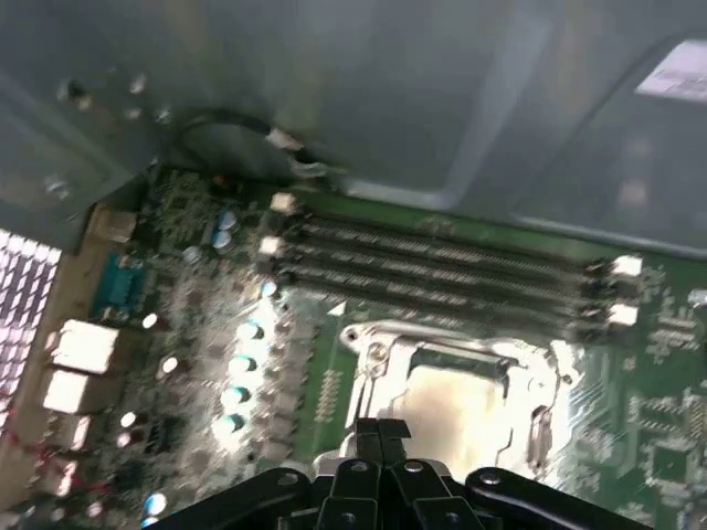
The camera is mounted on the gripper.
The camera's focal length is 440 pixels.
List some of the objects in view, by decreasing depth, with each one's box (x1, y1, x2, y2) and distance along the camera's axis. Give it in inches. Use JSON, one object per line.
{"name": "silver capacitor", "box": [218, 210, 238, 231], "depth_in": 8.0}
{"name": "silver capacitor", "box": [212, 231, 234, 253], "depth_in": 7.9}
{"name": "black RAM slot", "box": [295, 219, 591, 288], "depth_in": 7.9}
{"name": "black RAM slot", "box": [278, 265, 604, 340], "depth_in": 7.9}
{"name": "black RAM slot", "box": [294, 239, 597, 311], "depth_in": 7.8}
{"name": "green motherboard", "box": [82, 169, 707, 530], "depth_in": 7.6}
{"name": "white port connector", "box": [271, 192, 297, 215], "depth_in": 7.6}
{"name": "white port connector", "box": [258, 236, 282, 256], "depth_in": 7.4}
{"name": "black cable", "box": [158, 108, 320, 171], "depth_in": 7.3}
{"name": "white port connector", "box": [612, 255, 643, 277], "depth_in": 7.1}
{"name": "white port connector", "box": [609, 304, 639, 327], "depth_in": 6.9}
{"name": "white port connector", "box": [52, 319, 119, 374], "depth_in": 6.8}

